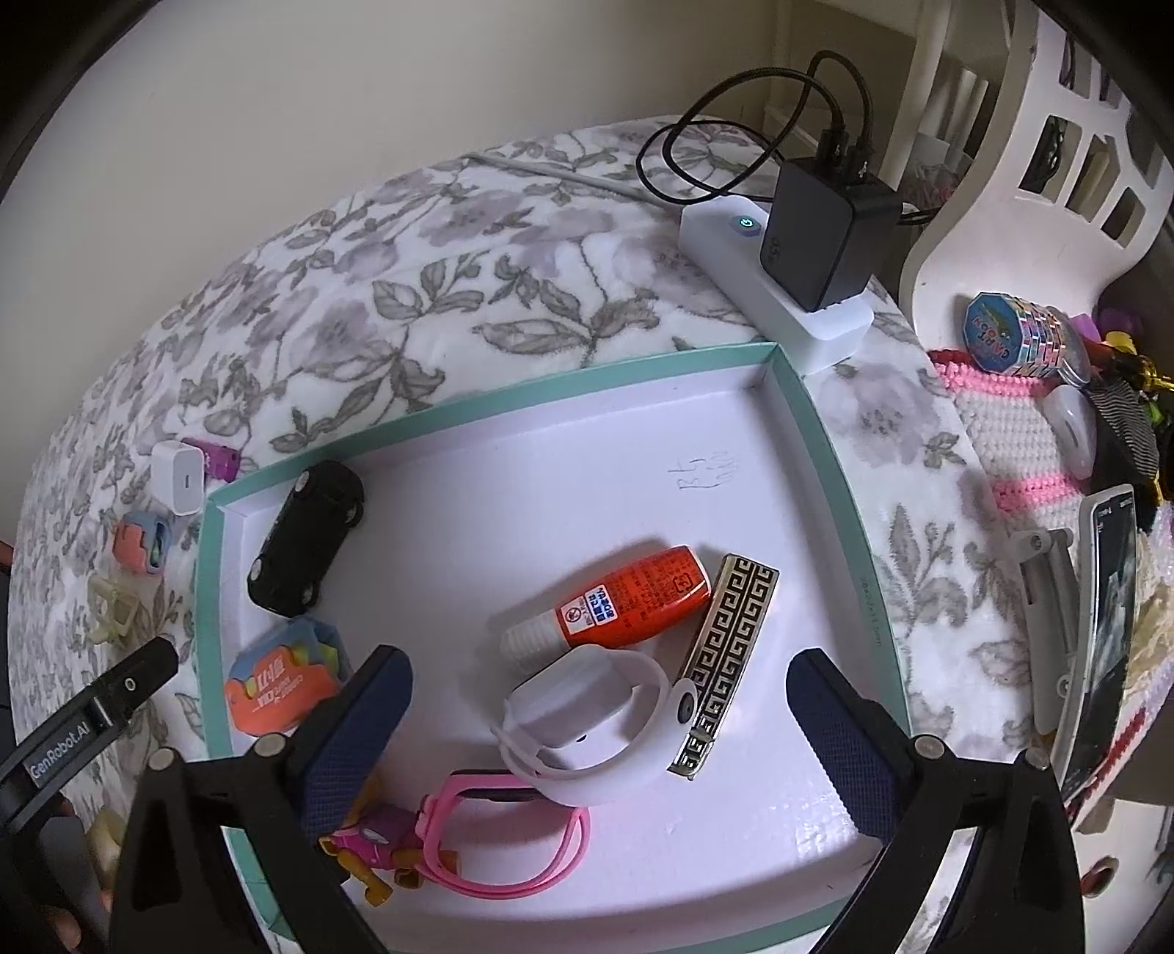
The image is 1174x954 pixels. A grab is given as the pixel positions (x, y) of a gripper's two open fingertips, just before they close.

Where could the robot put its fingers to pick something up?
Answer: [[475, 666], [719, 754]]

